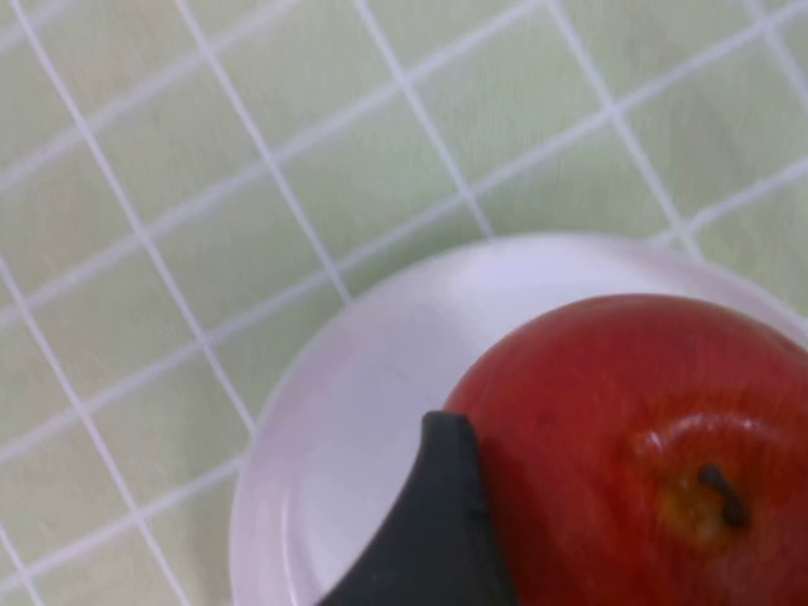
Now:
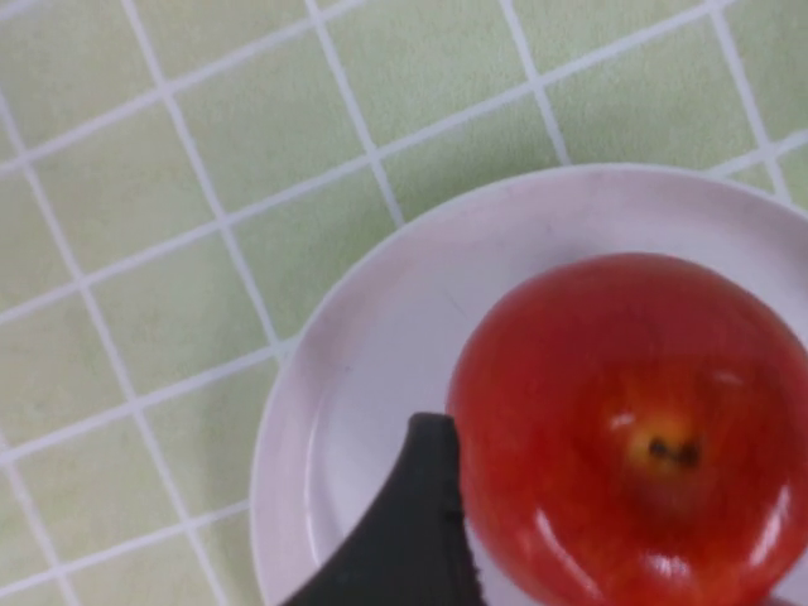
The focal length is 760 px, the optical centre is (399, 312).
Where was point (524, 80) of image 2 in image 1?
[455, 191]
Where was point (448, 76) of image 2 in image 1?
[389, 194]
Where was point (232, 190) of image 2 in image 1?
[209, 311]
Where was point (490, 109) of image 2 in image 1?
[429, 219]
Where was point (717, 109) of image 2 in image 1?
[629, 201]
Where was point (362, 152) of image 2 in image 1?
[321, 266]
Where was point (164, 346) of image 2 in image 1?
[160, 458]
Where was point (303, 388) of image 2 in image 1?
[286, 487]
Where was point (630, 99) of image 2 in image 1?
[551, 199]
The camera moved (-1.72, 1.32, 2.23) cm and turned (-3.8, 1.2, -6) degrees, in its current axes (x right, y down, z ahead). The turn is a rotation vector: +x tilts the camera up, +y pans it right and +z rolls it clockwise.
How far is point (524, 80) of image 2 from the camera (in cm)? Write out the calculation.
Match in image 1: (455, 191)
Lens distortion: small
With the camera's turn undone = (455, 191) rotated by (3.8, -1.2, 6) degrees = (455, 145)
Disparity in x = 455 - 524 = -69 px
Pixels from centre = 455 - 399 = 56 px
Depth = (focal length · move right - pixels from centre · move ahead) / disparity = (760 · (-1.72) - 56 · 2.23) / (-69) = (-1307.2 - 124.88) / (-69) = -1432.08 / (-69) = 20.8 cm
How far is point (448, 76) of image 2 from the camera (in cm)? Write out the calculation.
Match in image 1: (389, 194)
Lens distortion: small
With the camera's turn undone = (389, 194) rotated by (3.8, -1.2, 6) degrees = (388, 141)
Disparity in y = 141 - 76 = 65 px
Pixels from centre = 141 - 312 = -171 px
Depth = (focal length · move down - pixels from centre · move ahead) / disparity = (760 · 1.32 - (-171) · 2.23) / 65 = (1003.2 - (-381.33)) / 65 = 1384.53 / 65 = 21.3 cm
